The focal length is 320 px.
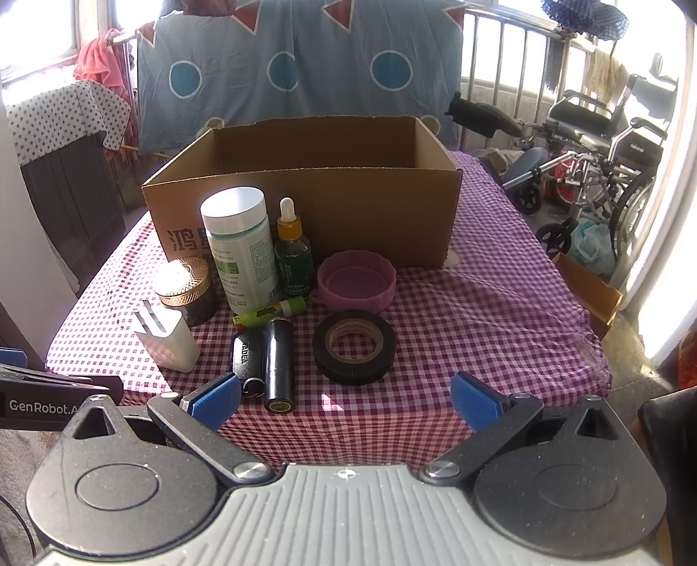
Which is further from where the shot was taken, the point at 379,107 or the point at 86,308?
the point at 379,107

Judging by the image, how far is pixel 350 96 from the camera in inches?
55.37

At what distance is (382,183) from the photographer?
10.43 inches

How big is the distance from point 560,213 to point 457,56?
93.1 centimetres

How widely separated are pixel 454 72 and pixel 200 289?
1601 mm

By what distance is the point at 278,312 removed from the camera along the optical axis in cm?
26.7

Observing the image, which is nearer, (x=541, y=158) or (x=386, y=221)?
(x=386, y=221)

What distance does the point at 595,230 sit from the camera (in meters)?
0.99

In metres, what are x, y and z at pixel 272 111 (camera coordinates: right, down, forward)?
(-0.374, -0.854, 1.444)

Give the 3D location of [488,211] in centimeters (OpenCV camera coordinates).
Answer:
(19.6, -10.1, 42.4)

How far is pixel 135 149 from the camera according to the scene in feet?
4.73

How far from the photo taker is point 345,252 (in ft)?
1.01

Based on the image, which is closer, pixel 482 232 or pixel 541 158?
pixel 482 232

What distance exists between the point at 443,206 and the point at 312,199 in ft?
0.38

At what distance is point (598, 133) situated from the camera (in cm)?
111.4

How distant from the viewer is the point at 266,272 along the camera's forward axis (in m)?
0.26

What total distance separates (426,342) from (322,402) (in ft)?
0.32

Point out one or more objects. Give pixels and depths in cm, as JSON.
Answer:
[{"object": "black cylinder", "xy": [279, 362], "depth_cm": 22.2}, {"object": "purple lid", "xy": [356, 281], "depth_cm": 30.6}, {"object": "open cardboard box", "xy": [306, 191], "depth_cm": 26.8}, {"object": "blue patterned sheet", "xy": [297, 72], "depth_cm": 131.8}, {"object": "green tube", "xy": [271, 316], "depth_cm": 26.4}, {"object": "small cardboard box", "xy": [587, 287], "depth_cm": 90.2}]
